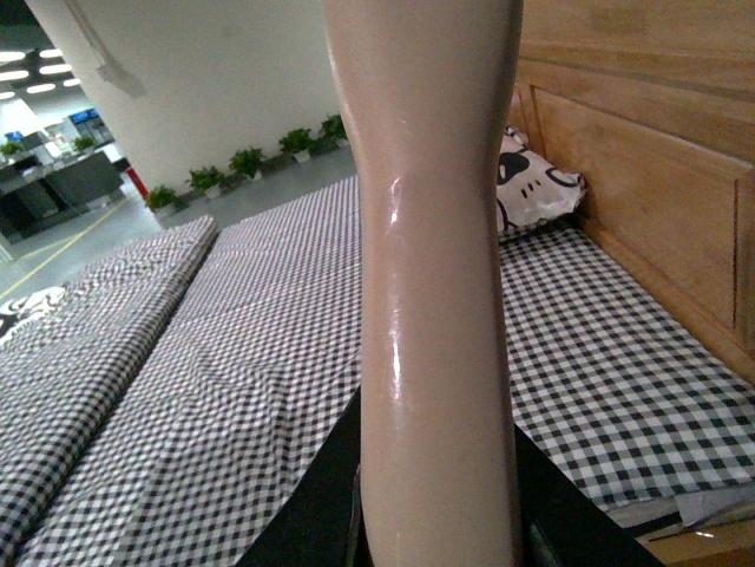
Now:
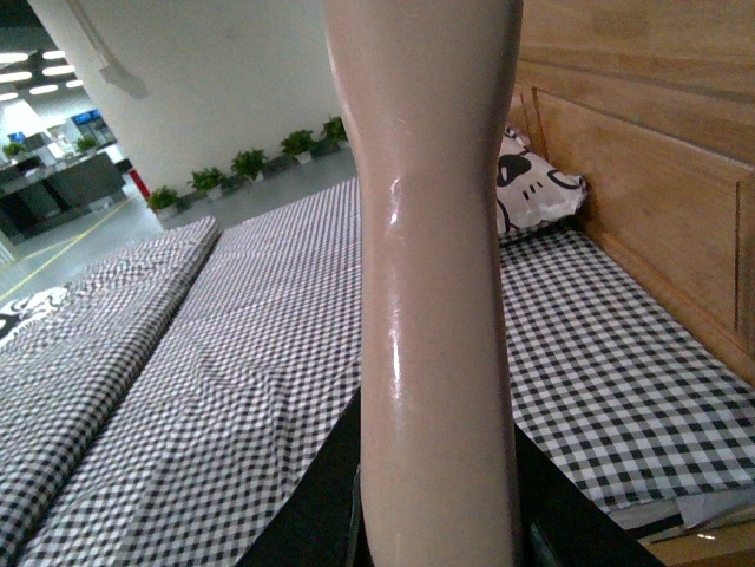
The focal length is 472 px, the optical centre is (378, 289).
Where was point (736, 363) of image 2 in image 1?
[734, 360]
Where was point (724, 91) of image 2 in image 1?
[723, 88]
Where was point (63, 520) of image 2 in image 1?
[61, 520]
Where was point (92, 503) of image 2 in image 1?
[90, 503]
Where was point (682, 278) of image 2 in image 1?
[680, 276]
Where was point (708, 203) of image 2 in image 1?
[706, 201]
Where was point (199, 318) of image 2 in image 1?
[198, 317]
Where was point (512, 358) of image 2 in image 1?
[511, 357]
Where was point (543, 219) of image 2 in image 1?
[541, 217]
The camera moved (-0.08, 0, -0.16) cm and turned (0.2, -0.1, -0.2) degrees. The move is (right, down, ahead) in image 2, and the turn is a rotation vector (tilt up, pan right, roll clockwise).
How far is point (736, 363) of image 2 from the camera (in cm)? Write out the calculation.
Same point in image 1: (734, 360)
Lens distortion: small
Corrected for the turn = (734, 360) rotated by (-0.2, 0.1, 0.2) degrees = (735, 363)
Shift in x = 735 − 736 = -1 px, too small to triangulate
Depth ≈ 56.1 cm
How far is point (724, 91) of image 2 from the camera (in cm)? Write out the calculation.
Same point in image 1: (723, 88)
Lens distortion: small
Corrected for the turn = (723, 88) rotated by (-0.2, 0.1, 0.2) degrees = (724, 91)
Shift in x = 724 − 724 = 0 px, too small to triangulate
Depth ≈ 46.8 cm
